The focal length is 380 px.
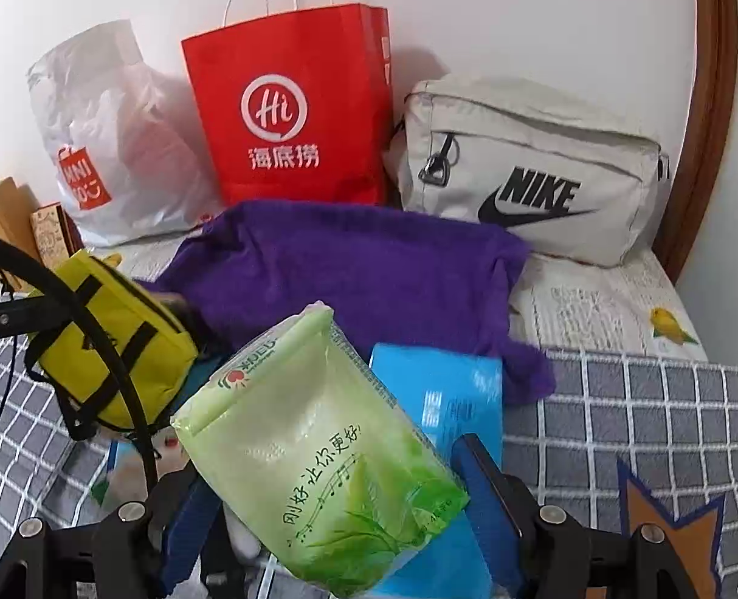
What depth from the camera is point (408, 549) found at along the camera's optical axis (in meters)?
0.081

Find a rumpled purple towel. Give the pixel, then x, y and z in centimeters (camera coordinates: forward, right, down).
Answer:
[365,274], at (38.5, -0.3, -2.5)

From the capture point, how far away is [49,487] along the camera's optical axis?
0.194 m

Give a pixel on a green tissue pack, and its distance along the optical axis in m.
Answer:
[323,451], 0.081 m

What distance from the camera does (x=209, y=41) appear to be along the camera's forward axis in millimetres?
338

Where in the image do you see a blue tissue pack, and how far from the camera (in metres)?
(447, 402), 0.206 metres

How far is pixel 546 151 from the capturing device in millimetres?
361

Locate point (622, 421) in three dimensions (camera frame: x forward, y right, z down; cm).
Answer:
(24.1, 20.9, 9.1)

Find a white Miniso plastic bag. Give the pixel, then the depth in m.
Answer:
(110, 141), 0.352 m

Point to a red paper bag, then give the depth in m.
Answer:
(292,110), 0.387 m

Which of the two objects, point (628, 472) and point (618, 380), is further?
point (618, 380)

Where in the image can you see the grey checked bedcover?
[639,414]

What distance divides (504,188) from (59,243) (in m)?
0.964

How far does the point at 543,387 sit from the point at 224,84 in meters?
0.465

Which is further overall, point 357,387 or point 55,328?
point 55,328

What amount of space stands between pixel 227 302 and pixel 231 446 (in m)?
0.303

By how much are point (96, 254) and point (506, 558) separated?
63.9cm

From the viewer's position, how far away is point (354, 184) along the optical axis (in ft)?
1.439

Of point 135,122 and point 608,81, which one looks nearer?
point 135,122

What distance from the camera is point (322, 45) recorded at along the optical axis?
13.04 inches

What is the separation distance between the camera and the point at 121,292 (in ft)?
0.584

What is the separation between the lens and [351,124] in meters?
0.389

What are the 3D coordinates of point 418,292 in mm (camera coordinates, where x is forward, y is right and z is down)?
(360, 48, -7)
